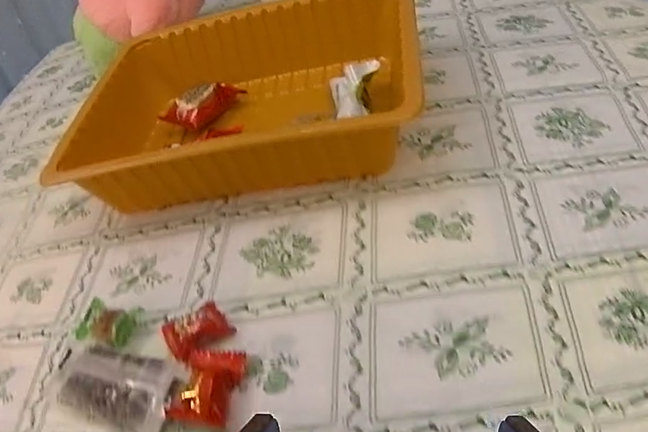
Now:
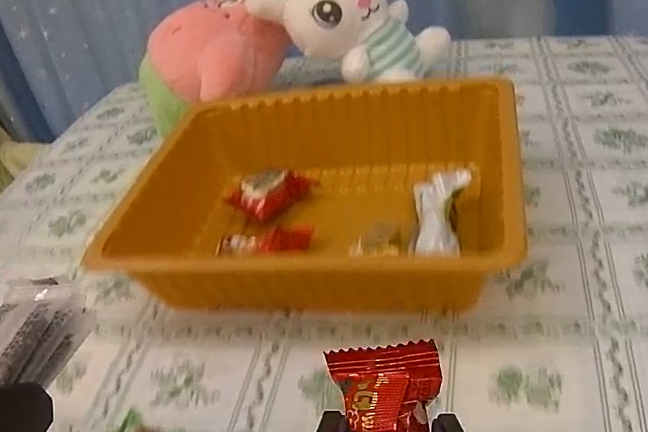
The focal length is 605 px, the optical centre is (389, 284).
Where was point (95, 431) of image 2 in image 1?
[64, 328]
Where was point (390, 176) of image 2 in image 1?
[309, 78]
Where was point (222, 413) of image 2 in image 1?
[175, 289]
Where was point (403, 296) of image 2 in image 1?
[324, 164]
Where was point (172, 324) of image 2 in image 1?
[125, 228]
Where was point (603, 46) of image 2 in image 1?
out of view
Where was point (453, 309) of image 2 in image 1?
[371, 174]
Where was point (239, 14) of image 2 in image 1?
out of view
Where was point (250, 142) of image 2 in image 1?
[180, 66]
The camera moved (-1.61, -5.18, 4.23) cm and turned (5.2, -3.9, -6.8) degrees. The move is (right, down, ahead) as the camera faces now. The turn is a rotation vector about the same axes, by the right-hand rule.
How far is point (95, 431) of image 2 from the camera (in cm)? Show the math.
Same point in image 1: (64, 328)
Lens distortion: too large to triangulate
Depth ≈ 33.0 cm
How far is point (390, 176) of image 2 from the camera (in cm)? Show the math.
Same point in image 1: (309, 78)
Lens distortion: too large to triangulate
Depth ≈ 48.2 cm
